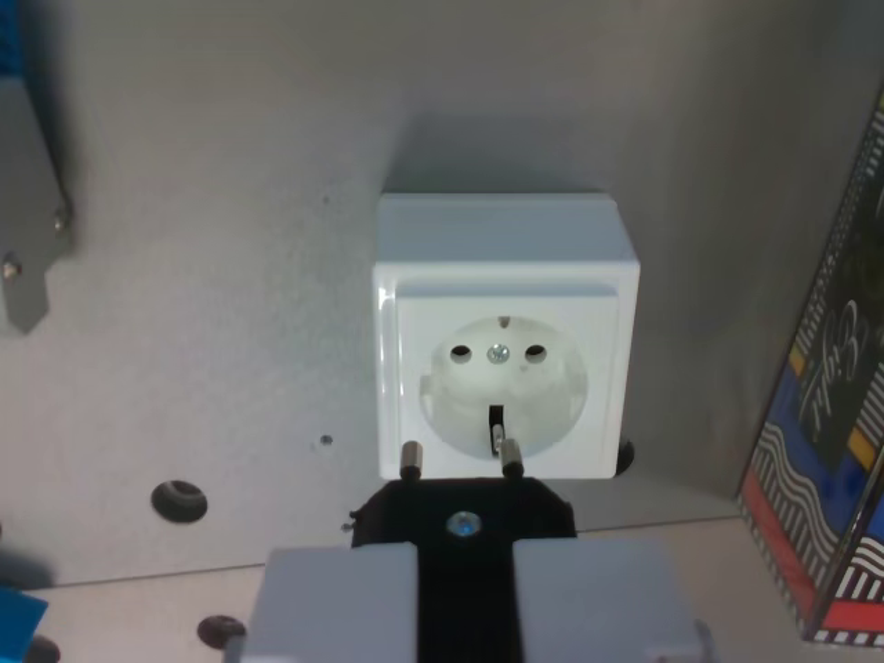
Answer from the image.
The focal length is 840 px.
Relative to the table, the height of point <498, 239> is 3.2 centimeters.
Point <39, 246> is 2.0 centimeters above the table.
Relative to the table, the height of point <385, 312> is 4.7 centimeters.
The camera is 21.9 centimeters above the table.
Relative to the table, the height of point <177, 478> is 0.0 centimeters.
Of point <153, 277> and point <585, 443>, point <153, 277> is lower.
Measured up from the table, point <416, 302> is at 4.9 centimeters.
